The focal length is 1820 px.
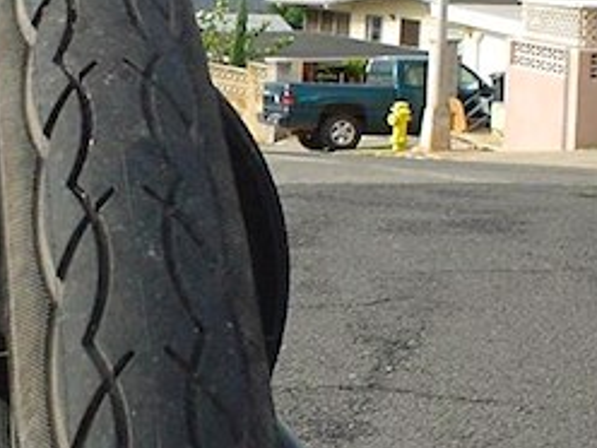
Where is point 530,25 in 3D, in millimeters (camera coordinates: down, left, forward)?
(-3051, -3538, 28485)

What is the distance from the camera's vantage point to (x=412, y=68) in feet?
120

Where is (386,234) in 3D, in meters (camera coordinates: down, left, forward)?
(0.05, -0.39, 8.34)

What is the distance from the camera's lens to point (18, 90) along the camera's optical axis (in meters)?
1.71

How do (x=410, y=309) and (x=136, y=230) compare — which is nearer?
(x=136, y=230)

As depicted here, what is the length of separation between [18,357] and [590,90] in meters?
25.2

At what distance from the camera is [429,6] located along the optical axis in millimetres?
57738

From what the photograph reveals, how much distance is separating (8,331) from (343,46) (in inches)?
1892

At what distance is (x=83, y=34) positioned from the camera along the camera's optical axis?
5.62 ft

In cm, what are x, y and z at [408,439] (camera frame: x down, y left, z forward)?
(55, -27, 469)

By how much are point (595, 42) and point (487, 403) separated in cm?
2186

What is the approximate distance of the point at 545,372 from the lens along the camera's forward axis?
551cm

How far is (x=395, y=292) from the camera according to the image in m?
6.84

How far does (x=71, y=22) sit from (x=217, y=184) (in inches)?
9.2

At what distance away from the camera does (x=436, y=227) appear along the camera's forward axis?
860 centimetres

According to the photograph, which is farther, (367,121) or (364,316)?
(367,121)

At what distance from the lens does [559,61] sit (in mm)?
26809

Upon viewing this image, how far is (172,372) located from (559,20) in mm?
26207

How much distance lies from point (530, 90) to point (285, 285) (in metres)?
25.4

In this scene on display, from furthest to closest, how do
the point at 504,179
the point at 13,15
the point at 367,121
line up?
the point at 367,121 → the point at 504,179 → the point at 13,15

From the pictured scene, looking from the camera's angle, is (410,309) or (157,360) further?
(410,309)

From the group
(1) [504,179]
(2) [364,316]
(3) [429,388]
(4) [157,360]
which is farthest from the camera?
(1) [504,179]

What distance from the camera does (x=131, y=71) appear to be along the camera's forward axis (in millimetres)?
1684
